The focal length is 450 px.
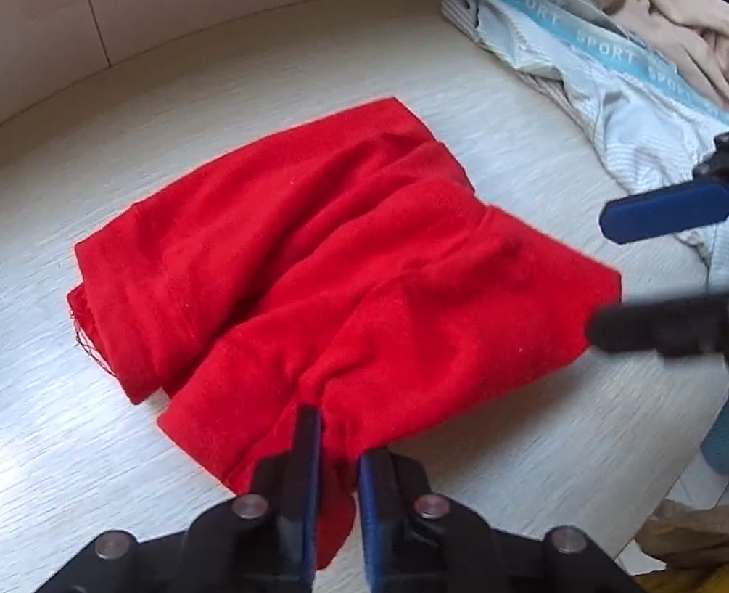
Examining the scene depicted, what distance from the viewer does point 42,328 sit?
0.538 ft

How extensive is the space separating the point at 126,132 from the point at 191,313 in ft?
0.458

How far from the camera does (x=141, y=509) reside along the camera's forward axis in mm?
141

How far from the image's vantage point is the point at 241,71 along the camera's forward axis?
0.246 meters

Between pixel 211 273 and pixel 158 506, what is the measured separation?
9.2cm

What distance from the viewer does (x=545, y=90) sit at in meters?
0.273

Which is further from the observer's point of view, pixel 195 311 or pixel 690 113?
pixel 690 113

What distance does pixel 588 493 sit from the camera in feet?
0.552

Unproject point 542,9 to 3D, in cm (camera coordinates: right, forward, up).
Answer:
(14.4, 28.0, 22.6)

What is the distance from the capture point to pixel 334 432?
11.8 cm

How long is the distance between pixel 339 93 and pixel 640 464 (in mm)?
260

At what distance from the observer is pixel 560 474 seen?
171mm

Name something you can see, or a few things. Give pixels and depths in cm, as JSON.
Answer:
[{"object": "pale wood-grain desk", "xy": [10, 463], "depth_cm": 13.6}]

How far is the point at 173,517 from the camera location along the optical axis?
0.143 m

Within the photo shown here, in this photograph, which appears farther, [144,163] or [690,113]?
[690,113]

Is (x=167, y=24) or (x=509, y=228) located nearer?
(x=509, y=228)

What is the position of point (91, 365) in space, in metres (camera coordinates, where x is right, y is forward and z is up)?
(-0.114, 0.161, -0.029)
